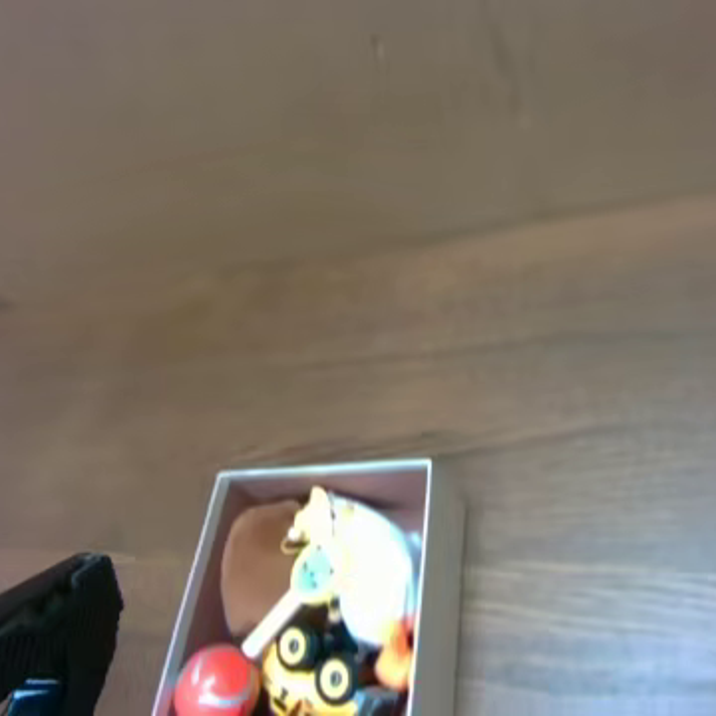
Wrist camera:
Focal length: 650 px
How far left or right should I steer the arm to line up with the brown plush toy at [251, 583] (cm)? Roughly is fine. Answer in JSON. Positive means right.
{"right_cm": -13}

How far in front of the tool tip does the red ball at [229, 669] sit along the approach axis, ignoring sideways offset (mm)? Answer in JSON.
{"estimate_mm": 244}

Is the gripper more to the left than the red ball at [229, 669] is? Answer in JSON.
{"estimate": false}

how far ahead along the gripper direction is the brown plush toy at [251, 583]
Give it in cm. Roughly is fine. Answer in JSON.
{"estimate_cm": 30}

